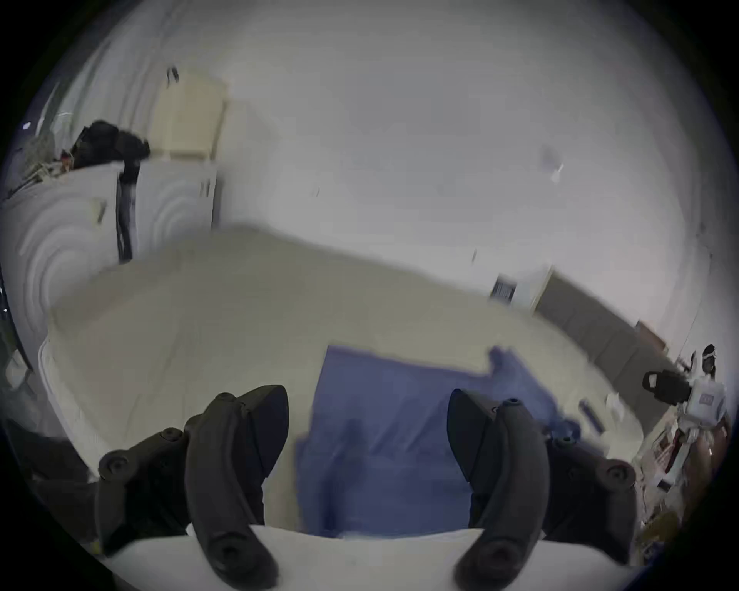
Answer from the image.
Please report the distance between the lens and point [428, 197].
1075 millimetres
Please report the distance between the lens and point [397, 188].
1064 millimetres
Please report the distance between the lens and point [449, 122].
881 millimetres
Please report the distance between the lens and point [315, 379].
366 millimetres
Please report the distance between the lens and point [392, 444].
290 millimetres
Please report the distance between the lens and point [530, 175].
958 millimetres
